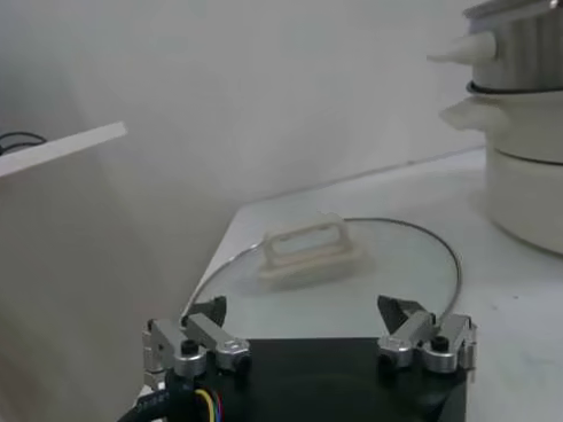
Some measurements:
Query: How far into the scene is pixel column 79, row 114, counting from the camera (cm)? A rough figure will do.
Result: approx. 71 centimetres
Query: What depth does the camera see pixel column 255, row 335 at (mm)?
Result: approx. 352 millimetres
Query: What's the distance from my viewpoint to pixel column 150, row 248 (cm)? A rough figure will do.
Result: approx. 80 centimetres
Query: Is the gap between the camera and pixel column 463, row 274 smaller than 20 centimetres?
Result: no
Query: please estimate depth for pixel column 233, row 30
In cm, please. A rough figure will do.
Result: approx. 63 centimetres
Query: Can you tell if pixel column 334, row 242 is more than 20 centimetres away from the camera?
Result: yes
